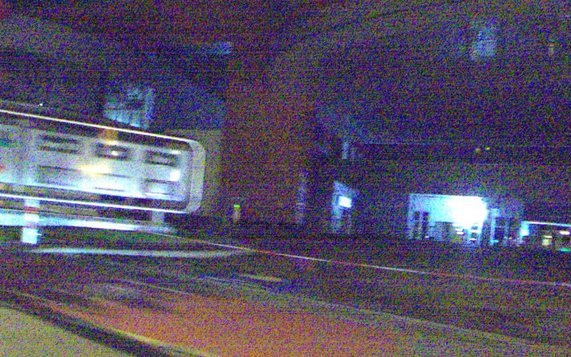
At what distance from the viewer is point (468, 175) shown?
53.3 metres

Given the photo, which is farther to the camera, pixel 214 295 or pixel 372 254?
pixel 372 254

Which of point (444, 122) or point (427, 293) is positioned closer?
point (427, 293)

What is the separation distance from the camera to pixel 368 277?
505 inches

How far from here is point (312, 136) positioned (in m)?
45.1

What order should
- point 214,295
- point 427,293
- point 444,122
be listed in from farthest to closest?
point 444,122
point 427,293
point 214,295

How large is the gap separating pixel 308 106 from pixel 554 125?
20931 mm

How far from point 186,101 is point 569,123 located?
30.4m

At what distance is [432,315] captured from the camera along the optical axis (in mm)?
9219

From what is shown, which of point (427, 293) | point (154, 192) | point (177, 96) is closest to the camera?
point (427, 293)

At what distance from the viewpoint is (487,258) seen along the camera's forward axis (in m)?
22.0

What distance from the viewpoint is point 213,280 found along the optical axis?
33.0 ft

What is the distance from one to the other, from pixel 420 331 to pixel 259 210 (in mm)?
35362

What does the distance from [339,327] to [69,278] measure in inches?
159

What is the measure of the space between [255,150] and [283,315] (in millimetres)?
36187

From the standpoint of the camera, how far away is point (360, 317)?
8.38 meters

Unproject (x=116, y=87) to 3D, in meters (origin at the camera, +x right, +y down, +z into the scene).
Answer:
(-14.30, -7.51, 47.76)

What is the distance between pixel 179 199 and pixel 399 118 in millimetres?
37048

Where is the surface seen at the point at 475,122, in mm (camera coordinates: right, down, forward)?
(15231, -4352, 51394)

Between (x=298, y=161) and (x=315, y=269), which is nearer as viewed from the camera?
(x=315, y=269)

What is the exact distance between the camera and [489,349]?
24.4 feet

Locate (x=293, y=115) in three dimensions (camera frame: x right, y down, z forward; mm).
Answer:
(401, -4393, 43162)

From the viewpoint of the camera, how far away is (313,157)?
5016 cm
